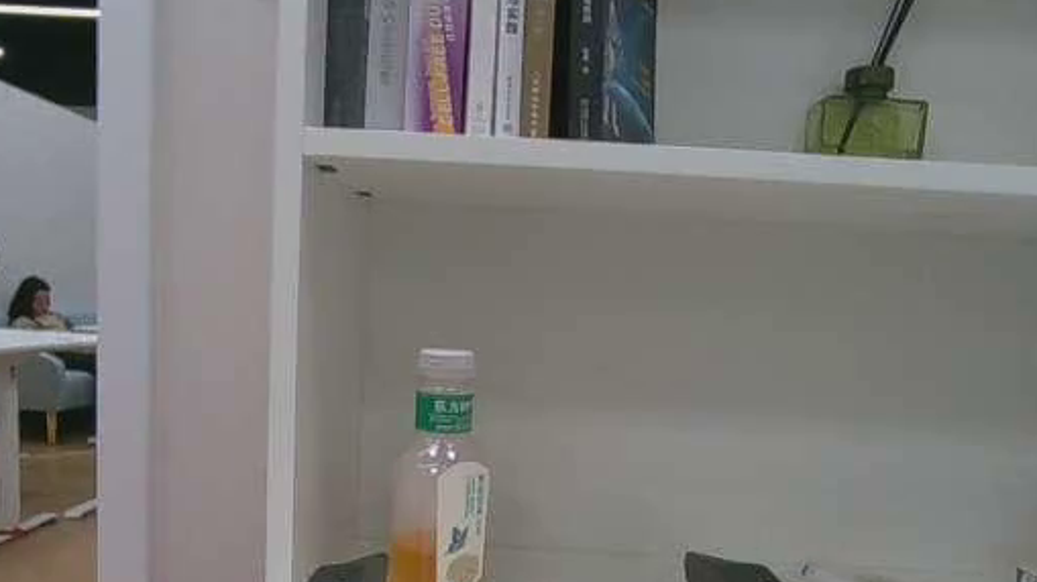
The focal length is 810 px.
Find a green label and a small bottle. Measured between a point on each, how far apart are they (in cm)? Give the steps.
Green label: pixel (439, 412), depth ≈ 54.6 cm
Small bottle: pixel (443, 483), depth ≈ 53.7 cm
Offset in the image plane ≈ 4.7 cm
Depth offset = 54.6 - 53.7 = 0.9 cm
Distance = √(offset in the image plane² + depth offset²) = √(4.7² + 0.9²) = 4.8 cm
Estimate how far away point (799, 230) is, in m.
0.730
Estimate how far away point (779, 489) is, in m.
0.763
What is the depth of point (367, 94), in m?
0.576
